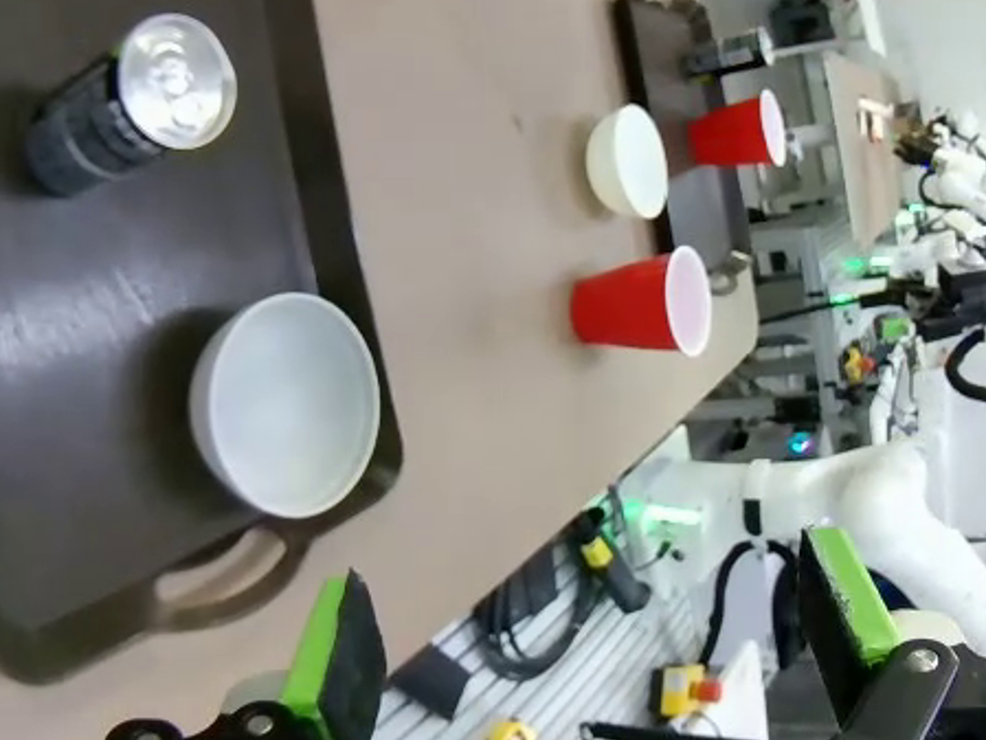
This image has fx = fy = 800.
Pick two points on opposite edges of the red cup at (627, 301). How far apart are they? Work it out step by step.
Actual span: about 13.0 cm
Edges: (572, 301), (710, 301)
Span in pixels = 710 - 572 = 138 px
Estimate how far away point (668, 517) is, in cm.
107.0
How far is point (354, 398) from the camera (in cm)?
43.5
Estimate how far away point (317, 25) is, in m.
0.456
